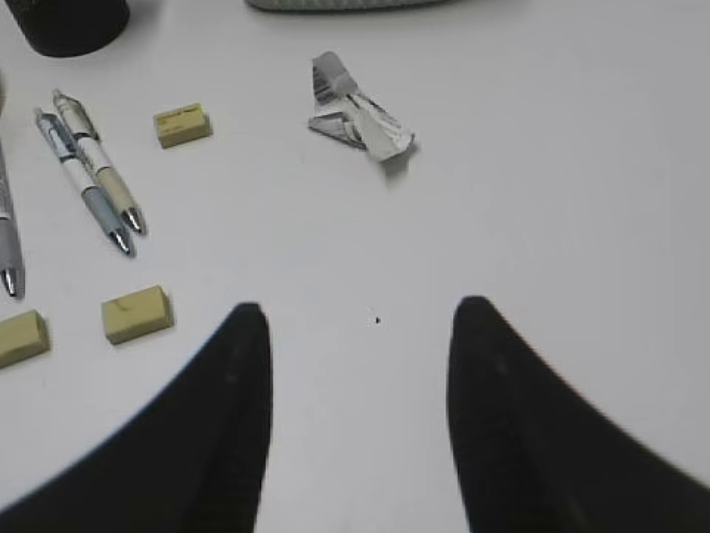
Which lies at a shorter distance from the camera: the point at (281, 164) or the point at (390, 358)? the point at (390, 358)
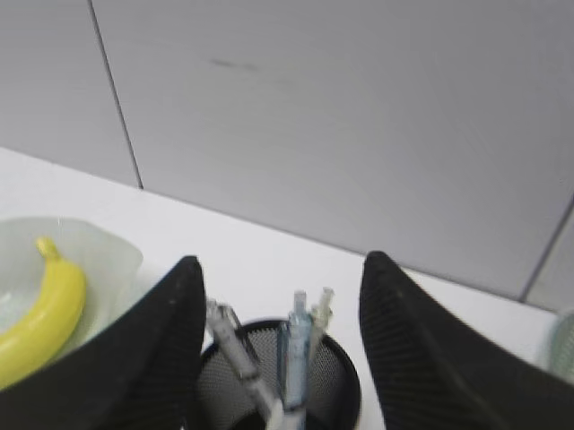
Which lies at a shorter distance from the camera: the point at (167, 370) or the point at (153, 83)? the point at (167, 370)
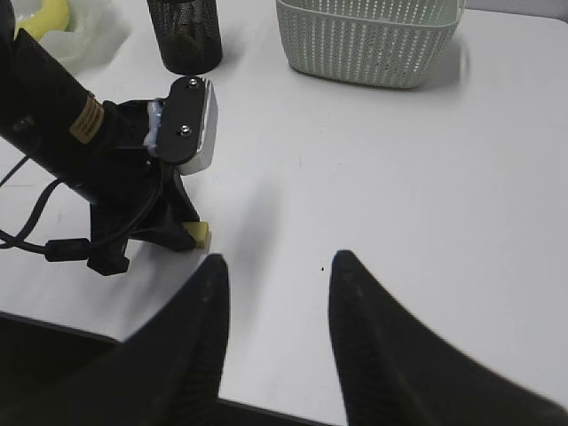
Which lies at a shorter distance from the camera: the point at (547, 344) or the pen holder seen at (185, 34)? the point at (547, 344)
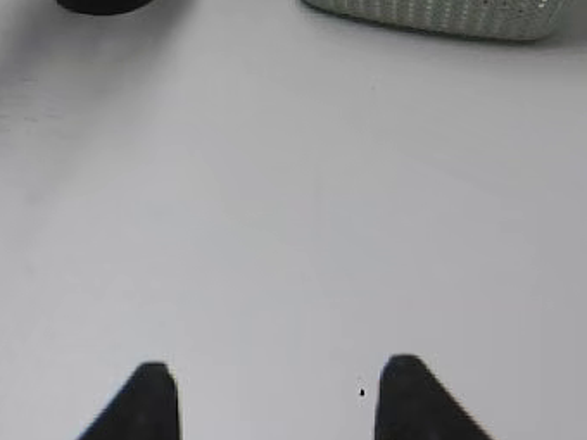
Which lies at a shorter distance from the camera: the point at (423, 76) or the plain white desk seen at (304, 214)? the plain white desk seen at (304, 214)
